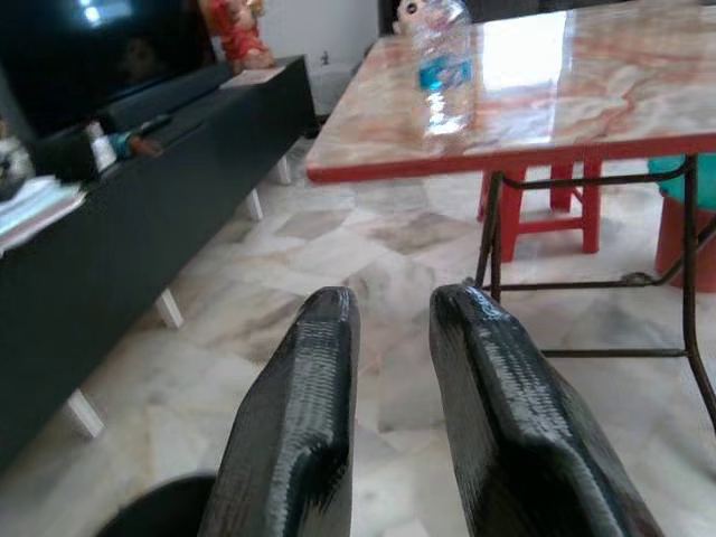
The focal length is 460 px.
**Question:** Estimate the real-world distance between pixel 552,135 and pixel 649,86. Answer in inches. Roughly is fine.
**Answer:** My estimate is 7 in.

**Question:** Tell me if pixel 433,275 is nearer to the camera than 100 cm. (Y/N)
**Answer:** N

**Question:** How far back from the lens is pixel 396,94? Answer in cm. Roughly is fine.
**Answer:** Roughly 64 cm.

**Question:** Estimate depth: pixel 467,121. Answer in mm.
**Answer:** Looks like 477 mm.

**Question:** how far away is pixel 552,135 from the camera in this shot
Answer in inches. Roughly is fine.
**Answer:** Pixel 552,135 sits about 17 in away.

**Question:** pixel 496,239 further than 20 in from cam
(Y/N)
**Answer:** Y

